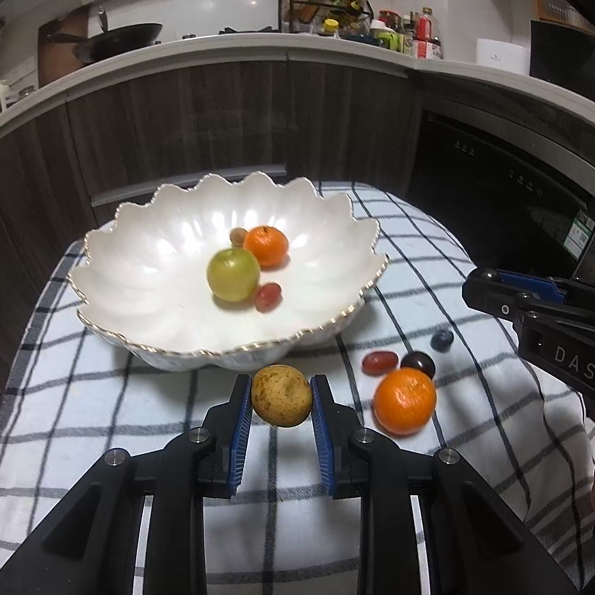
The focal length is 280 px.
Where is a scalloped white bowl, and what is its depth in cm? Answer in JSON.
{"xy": [140, 283], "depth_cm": 26.2}
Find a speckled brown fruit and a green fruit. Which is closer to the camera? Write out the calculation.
Speckled brown fruit: at (280, 389), depth: about 10.5 cm
Green fruit: at (234, 269), depth: about 22.4 cm
Compare the depths: 10.5 < 22.4
Closer: speckled brown fruit
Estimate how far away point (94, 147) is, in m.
0.53
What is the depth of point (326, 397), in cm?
10.0
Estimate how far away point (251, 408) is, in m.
0.11
